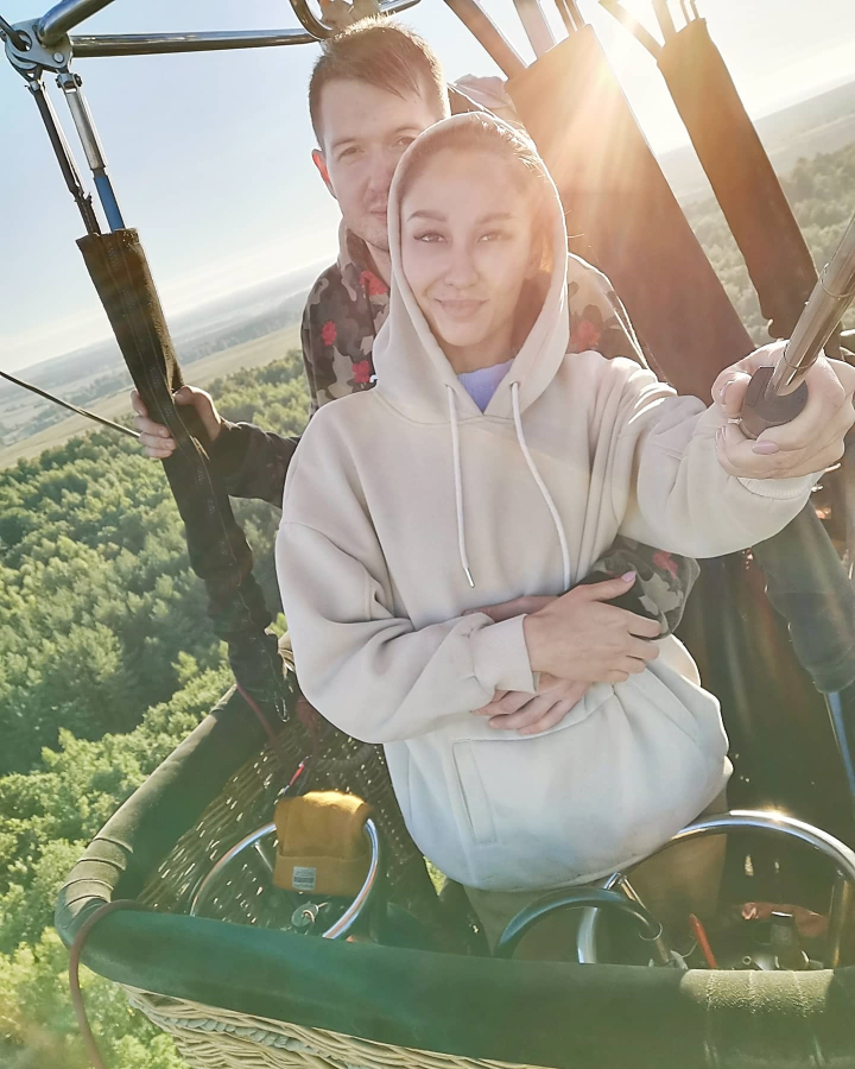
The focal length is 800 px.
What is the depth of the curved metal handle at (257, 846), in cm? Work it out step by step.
Opposite edges: (202, 880), (377, 880)
True size: about 12.5 cm
Size in pixels = 377 - 202 = 175 px
Distance from the camera = focal length * true size / size in pixels = 800 * 12.5 / 175 = 57.1 cm
